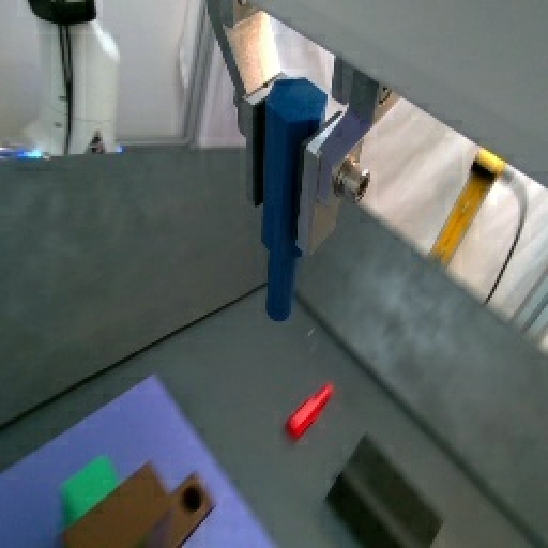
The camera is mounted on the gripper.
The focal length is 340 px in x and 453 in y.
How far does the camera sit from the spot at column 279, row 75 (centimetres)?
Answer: Approx. 12.8 centimetres
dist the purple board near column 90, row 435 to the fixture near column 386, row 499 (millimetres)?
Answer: Approx. 361 millimetres
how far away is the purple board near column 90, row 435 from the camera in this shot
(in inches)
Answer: Approx. 12.5 inches
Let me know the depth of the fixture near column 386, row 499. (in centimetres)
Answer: Approx. 43.5 centimetres
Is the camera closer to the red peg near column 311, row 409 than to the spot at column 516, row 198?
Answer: Yes
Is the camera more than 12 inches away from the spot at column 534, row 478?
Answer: Yes
